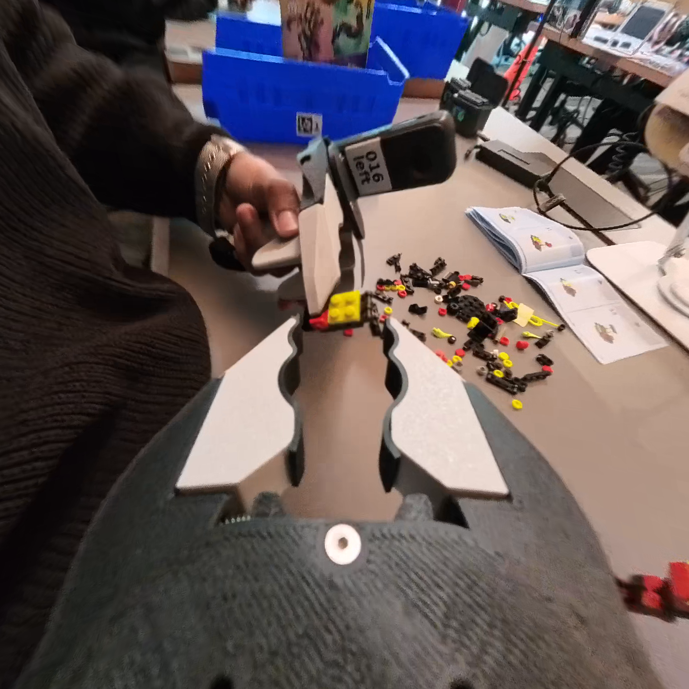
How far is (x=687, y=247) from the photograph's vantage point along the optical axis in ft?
1.462

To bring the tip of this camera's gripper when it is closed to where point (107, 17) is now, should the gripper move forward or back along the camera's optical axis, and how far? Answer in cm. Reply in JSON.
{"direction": "forward", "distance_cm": 51.8}

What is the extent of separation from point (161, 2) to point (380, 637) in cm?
109.7

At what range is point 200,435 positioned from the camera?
0.242ft

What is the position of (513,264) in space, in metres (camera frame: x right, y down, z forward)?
(0.215, -0.102, 0.368)

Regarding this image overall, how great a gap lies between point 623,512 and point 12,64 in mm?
501

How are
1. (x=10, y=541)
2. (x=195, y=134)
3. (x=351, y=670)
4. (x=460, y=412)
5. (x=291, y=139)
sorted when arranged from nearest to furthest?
(x=351, y=670)
(x=460, y=412)
(x=10, y=541)
(x=195, y=134)
(x=291, y=139)

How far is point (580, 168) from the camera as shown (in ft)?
1.878

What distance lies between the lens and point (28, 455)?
125 millimetres

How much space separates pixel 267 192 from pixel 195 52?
0.653 metres

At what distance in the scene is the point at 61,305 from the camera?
0.563 feet

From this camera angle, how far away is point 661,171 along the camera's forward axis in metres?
2.068

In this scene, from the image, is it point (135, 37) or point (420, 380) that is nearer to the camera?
point (420, 380)

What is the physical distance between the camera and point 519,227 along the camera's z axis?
1.286 ft

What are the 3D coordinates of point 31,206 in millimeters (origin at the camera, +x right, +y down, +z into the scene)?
(-183, -81, 169)

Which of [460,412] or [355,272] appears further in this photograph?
[355,272]

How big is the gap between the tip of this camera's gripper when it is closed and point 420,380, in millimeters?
70

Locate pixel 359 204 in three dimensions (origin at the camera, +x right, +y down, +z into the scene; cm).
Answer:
(2.1, -19.7, 40.5)

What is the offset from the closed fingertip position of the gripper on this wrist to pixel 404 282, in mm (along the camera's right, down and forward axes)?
(67, -54, 168)

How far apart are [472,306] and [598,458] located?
16.8 centimetres

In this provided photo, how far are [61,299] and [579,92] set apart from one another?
10.590 ft

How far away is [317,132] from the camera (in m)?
0.464

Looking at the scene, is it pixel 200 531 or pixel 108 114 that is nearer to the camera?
pixel 200 531

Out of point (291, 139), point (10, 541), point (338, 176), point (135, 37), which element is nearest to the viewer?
point (10, 541)

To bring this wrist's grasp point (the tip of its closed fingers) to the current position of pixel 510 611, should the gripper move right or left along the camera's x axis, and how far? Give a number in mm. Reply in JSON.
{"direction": "right", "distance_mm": 24}

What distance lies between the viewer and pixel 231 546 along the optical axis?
0.162 feet

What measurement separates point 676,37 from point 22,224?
2.465 metres
